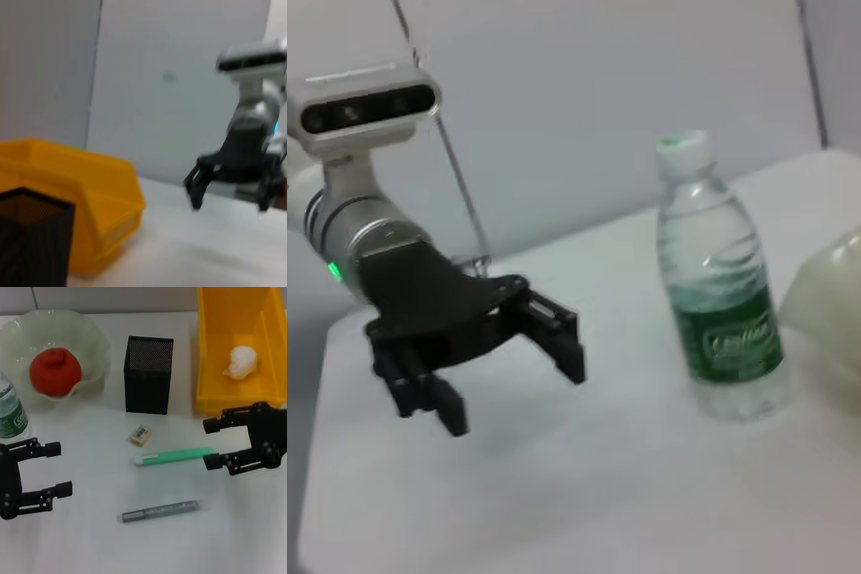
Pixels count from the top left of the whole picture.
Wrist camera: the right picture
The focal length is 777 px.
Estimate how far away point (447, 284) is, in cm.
41.8
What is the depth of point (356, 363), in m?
0.735
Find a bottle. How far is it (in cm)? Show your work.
Position in the image: (723, 294)
Edge pixels: (681, 134), (748, 420)
Apparent size = √((748 − 681)² + (420 − 134)²) = 294 px
Physical size ≈ 17.8 cm
Depth = focal length × physical size / apparent size = 777 × 17.8 / 294 = 47.0 cm
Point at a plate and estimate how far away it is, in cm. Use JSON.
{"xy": [846, 327], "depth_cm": 49.9}
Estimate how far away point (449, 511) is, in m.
0.484
